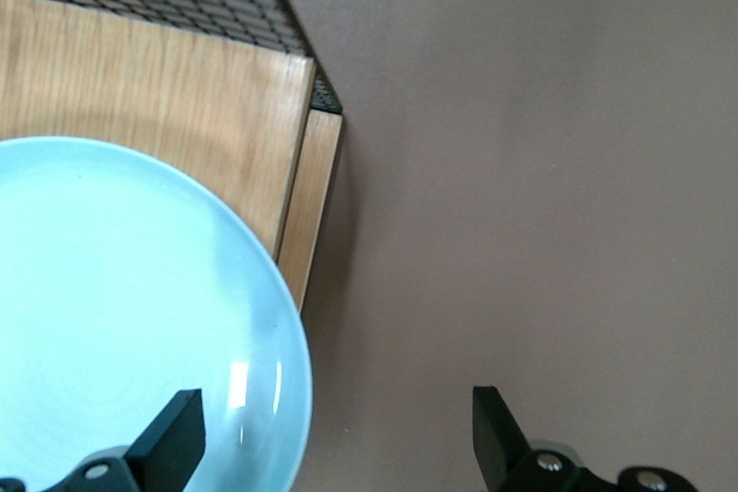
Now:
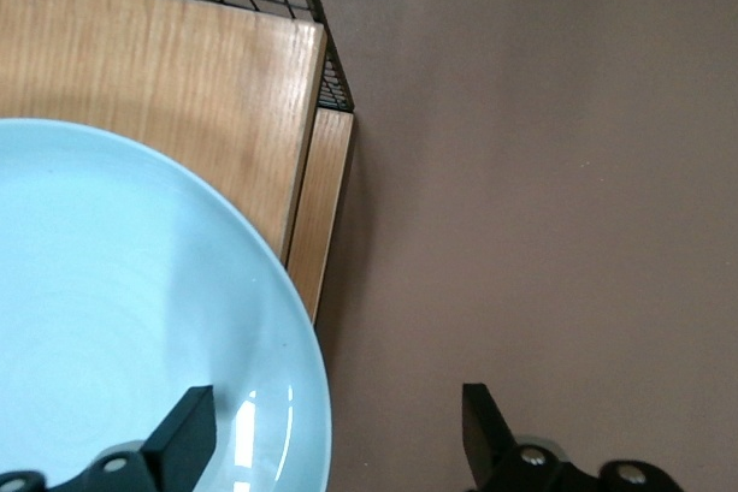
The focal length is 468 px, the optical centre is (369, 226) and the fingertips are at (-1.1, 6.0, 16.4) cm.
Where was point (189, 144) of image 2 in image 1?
[197, 157]
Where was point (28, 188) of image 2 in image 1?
[62, 192]
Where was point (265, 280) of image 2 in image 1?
[260, 273]
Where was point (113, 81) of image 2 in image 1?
[133, 101]
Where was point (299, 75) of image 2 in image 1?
[291, 101]
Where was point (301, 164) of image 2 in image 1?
[292, 174]
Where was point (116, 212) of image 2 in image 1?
[135, 213]
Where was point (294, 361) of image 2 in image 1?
[282, 340]
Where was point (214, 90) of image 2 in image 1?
[220, 112]
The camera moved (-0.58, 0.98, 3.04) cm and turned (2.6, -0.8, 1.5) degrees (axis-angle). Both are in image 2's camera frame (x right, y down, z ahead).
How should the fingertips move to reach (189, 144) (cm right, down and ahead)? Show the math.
Same point in image 1: (197, 157)
Lens distortion: small
Without the rotation = (197, 157) rotated by (-2.6, 0.8, -1.5) degrees = (204, 183)
Disparity in y = 183 - 144 = 39 px
Pixels from centre = 183 - 226 = -43 px
Depth = (focal length * move down - pixels from centre * move ahead) / disparity = (468 * 0.98 - (-43) * 3.04) / 39 = (458.64 - (-130.72)) / 39 = 589.36 / 39 = 15.1 cm
Right of the camera = (x - centre x) * depth / focal length = (189 - 369) * 15.1 / 468 = -5.8 cm
Down from the camera = (y - centre y) * depth / focal length = (144 - 226) * 15.1 / 468 = -2.6 cm
Offset = (right, down, depth) - fingertips = (-5.8, -2.6, 15.1) - (-1.1, 6.0, 16.4) = (-4.7, -8.6, -1.3) cm
Between the fingers? no
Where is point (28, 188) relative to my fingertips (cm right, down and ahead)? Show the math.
Same point in image 1: (62, 192)
Lens distortion: small
Without the rotation = (62, 192) rotated by (-2.6, 0.8, -1.5) degrees = (71, 221)
Disparity in x = 71 - 28 = 43 px
Pixels from centre = 71 - 369 = -298 px
Depth = (focal length * move right - pixels from centre * move ahead) / disparity = (468 * (-0.58) - (-298) * 3.04) / 43 = (-271.44 - (-905.92)) / 43 = 634.48 / 43 = 14.8 cm
Right of the camera = (x - centre x) * depth / focal length = (28 - 369) * 14.8 / 468 = -10.8 cm
Down from the camera = (y - centre y) * depth / focal length = (188 - 226) * 14.8 / 468 = -1.2 cm
Offset = (right, down, depth) - fingertips = (-10.8, -1.2, 14.8) - (-1.1, 6.0, 16.4) = (-9.7, -7.2, -1.6) cm
Between the fingers? no
